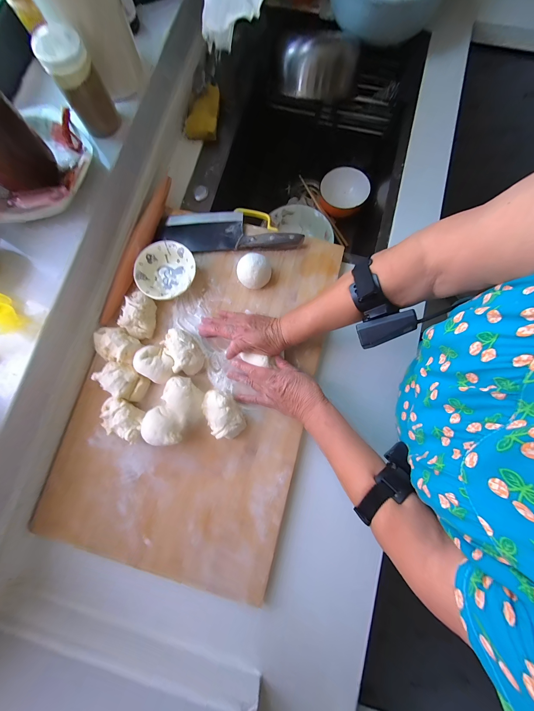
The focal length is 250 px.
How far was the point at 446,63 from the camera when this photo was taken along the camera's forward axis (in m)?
0.607

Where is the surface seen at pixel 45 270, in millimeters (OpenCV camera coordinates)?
(-519, -199, 576)

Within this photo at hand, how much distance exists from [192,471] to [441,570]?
340mm

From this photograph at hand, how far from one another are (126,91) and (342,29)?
1.846 feet

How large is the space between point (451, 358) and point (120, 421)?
445mm

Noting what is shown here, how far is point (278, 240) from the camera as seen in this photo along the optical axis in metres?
0.461

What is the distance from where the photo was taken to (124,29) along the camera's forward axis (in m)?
0.386

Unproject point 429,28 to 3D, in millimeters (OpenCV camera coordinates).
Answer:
(389, -782, 588)

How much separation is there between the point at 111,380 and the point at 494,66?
4.044ft

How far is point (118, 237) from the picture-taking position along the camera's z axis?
2.039ft

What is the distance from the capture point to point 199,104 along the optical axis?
0.543 metres

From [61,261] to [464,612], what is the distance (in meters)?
0.873

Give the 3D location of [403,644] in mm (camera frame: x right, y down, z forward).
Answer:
(326, 693, 589)

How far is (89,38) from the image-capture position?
36.9cm

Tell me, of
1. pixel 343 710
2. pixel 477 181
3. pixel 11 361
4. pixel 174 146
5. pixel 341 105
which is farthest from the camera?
pixel 477 181

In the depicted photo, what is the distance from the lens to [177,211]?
50.8cm

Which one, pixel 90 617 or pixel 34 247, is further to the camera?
pixel 34 247

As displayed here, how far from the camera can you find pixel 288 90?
0.559m

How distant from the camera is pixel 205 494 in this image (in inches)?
16.08

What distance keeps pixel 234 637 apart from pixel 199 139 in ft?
3.209

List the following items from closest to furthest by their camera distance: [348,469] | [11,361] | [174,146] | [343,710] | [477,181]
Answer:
[348,469]
[11,361]
[343,710]
[174,146]
[477,181]

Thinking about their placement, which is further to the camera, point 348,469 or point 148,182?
point 148,182

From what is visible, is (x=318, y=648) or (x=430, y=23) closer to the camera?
(x=318, y=648)
